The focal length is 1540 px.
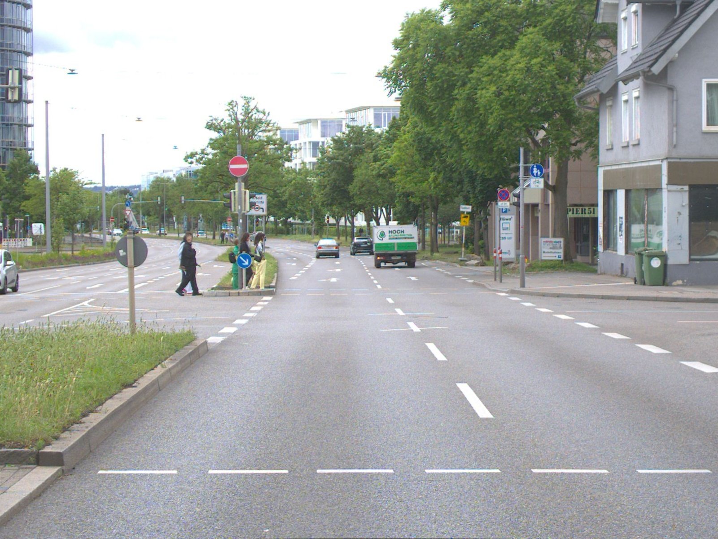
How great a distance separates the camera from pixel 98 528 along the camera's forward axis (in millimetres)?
8192

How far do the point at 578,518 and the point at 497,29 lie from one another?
5313 cm

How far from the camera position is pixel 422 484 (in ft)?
31.6

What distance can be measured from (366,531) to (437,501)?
3.20 feet

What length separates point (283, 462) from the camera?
35.1 ft

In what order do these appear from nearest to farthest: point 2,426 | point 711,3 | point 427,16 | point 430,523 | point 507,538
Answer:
point 507,538 → point 430,523 → point 2,426 → point 711,3 → point 427,16

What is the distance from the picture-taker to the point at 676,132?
146ft

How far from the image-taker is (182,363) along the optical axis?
1674 cm

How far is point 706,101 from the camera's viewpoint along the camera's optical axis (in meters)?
43.5

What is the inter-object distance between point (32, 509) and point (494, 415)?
564 centimetres

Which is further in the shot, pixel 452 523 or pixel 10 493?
pixel 10 493

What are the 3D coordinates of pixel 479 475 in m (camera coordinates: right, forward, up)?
(0.78, 9.99, -1.33)

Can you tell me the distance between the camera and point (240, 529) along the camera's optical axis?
8201mm

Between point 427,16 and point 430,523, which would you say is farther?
point 427,16

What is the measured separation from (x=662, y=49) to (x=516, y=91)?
12.2m

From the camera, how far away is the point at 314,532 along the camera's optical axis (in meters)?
8.06

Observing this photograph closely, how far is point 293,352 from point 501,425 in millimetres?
7731

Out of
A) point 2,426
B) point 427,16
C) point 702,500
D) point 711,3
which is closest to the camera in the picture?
point 702,500

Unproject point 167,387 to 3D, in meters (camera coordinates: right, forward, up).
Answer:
(-1.81, 14.54, -1.11)

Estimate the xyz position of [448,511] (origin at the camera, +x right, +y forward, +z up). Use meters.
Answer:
(0.51, 8.74, -1.37)

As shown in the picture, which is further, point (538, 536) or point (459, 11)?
point (459, 11)

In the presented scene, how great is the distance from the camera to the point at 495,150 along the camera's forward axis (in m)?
61.0

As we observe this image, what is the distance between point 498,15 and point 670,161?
1739 centimetres
